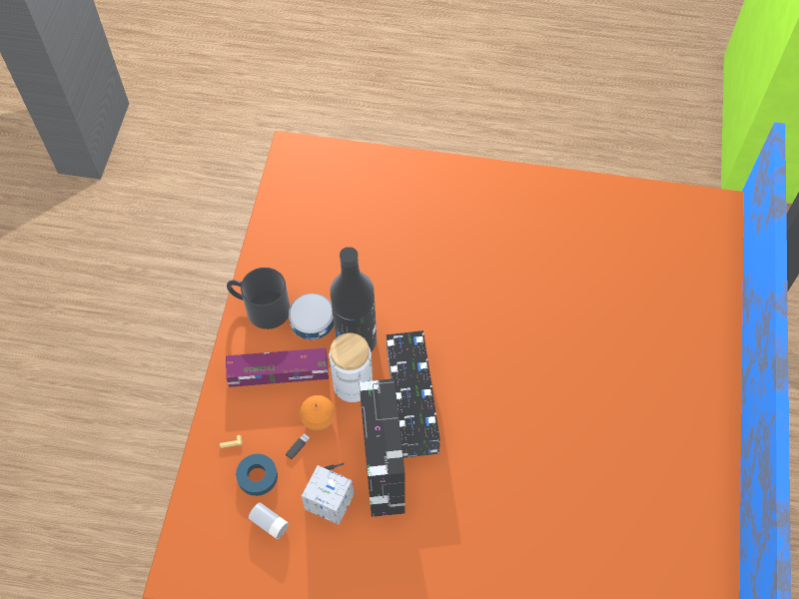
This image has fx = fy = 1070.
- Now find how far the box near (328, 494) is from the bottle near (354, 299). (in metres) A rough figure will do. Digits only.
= 0.3
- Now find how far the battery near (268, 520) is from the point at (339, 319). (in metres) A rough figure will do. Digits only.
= 0.4
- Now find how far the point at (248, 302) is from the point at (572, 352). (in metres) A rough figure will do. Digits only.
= 0.6
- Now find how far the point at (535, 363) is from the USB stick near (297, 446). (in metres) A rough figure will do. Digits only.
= 0.5
